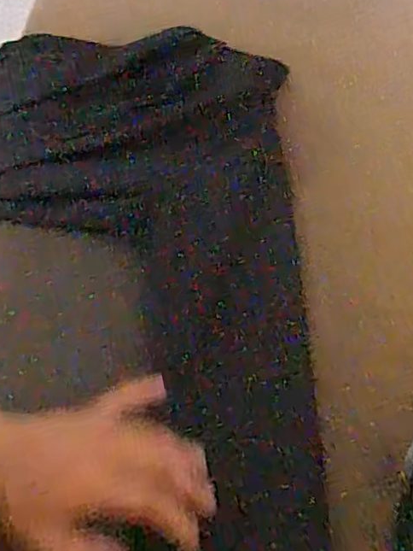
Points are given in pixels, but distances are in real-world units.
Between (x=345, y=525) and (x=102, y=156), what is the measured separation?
0.451 meters

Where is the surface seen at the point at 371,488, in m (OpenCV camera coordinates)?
(0.133, 0.162, 0.479)

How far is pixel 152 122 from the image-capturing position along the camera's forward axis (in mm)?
670

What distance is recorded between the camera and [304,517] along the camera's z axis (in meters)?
0.474

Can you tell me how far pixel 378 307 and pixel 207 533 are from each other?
52.8 centimetres

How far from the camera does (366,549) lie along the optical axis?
0.455 meters

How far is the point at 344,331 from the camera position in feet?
2.874

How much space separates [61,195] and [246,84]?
0.270 meters

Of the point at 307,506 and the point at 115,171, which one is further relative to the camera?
the point at 115,171

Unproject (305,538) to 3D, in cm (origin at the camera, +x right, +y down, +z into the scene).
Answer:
(7.7, 19.1, 46.6)

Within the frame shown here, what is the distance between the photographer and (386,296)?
0.893m

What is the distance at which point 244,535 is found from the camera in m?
0.462

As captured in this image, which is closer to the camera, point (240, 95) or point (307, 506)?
point (307, 506)

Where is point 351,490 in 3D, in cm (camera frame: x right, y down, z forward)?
(11.8, 16.4, 48.2)

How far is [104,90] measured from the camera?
67.1cm

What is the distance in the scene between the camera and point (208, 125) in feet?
2.202

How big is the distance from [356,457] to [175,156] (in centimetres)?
37.7

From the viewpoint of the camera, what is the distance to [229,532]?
0.461 m

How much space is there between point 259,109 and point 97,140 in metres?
0.212

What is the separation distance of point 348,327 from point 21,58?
617 mm
